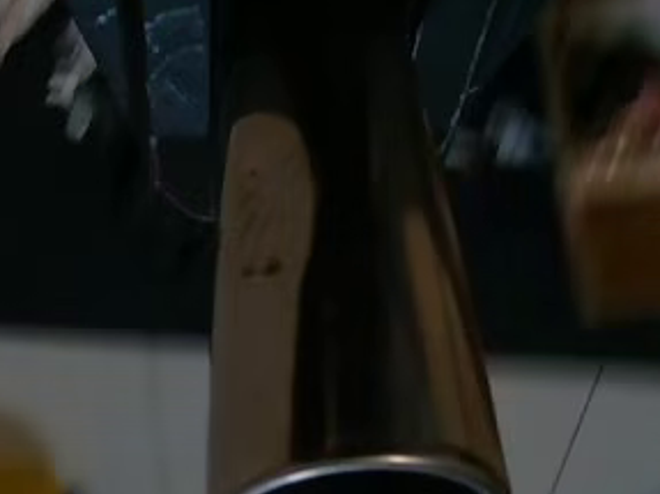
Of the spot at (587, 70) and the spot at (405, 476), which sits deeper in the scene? the spot at (587, 70)
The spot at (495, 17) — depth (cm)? 7.3 centimeters
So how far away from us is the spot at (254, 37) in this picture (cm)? 7.2 centimeters
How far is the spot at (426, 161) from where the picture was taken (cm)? 6.6 centimeters
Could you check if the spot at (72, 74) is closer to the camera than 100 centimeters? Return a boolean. true
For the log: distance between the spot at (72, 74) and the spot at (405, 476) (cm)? 80.4 centimeters
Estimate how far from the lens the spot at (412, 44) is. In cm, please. 7.4 centimeters
